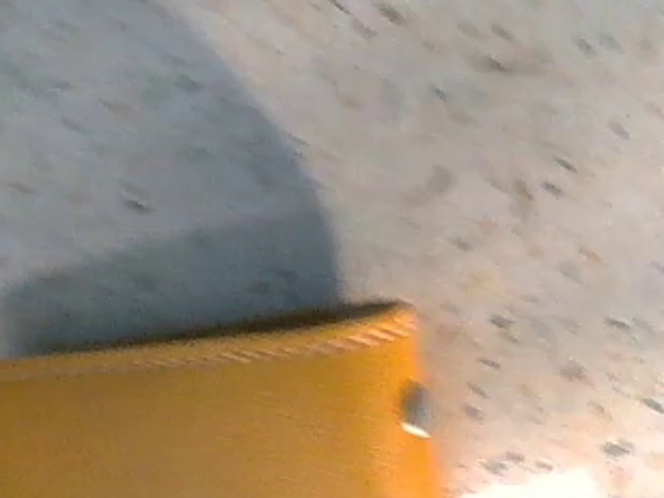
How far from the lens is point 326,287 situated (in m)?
0.14

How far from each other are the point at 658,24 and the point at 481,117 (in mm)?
28

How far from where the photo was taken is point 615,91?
4.93 inches

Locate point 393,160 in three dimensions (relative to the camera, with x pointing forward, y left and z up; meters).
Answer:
(0.133, -0.010, 0.014)

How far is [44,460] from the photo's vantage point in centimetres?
13.6

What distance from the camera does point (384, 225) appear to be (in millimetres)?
135

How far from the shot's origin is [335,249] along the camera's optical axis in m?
0.14

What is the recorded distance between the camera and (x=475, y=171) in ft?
0.43

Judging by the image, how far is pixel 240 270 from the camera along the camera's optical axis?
0.14 meters

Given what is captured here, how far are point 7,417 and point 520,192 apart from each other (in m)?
0.09

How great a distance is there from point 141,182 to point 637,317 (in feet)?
0.27

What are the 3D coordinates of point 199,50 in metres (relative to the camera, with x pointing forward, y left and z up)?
(0.137, 0.022, 0.032)

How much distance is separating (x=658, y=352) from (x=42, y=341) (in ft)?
0.34

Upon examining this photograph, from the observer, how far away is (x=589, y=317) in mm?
131

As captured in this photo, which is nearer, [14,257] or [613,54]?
[613,54]

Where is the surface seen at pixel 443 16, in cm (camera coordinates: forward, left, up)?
(12.8, -1.7, 3.6)

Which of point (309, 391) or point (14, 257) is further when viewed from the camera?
point (14, 257)

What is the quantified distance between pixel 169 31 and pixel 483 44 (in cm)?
5.1

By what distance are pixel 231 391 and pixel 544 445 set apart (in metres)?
0.05

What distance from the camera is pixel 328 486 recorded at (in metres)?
0.13
